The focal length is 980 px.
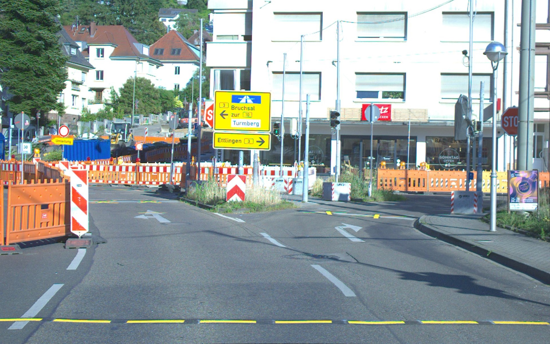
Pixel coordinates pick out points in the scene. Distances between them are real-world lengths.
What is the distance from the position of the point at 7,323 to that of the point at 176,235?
1012 centimetres

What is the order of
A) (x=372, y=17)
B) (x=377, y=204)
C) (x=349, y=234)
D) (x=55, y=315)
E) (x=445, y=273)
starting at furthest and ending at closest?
1. (x=372, y=17)
2. (x=377, y=204)
3. (x=349, y=234)
4. (x=445, y=273)
5. (x=55, y=315)

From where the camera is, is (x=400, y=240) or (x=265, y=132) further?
(x=265, y=132)

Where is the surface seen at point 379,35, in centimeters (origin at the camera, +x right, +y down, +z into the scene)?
(528, -657, 4892)

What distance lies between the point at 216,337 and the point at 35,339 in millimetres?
1505

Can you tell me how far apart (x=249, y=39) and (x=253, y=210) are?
25.6 meters

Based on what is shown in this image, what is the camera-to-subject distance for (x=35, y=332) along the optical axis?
8.47 meters

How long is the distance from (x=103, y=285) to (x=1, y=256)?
3.82m

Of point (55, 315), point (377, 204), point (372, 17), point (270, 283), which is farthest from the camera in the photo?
point (372, 17)

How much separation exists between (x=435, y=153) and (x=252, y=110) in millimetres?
20984

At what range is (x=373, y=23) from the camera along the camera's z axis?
4898cm

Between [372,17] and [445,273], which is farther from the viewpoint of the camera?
[372,17]

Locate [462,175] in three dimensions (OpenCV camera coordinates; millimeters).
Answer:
(8099, 271, 42010)

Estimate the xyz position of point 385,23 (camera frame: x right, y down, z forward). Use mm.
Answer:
(5588, -7188, 48843)

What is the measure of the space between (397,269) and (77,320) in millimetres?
5747

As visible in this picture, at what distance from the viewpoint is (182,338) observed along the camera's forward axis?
8.29 metres

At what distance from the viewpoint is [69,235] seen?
54.4ft

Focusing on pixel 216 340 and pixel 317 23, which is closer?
pixel 216 340

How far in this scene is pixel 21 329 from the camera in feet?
28.1

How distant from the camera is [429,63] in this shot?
158 feet

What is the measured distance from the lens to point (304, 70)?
49.4 meters

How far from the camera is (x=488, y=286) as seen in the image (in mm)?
11871

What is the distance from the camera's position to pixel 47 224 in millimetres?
15950
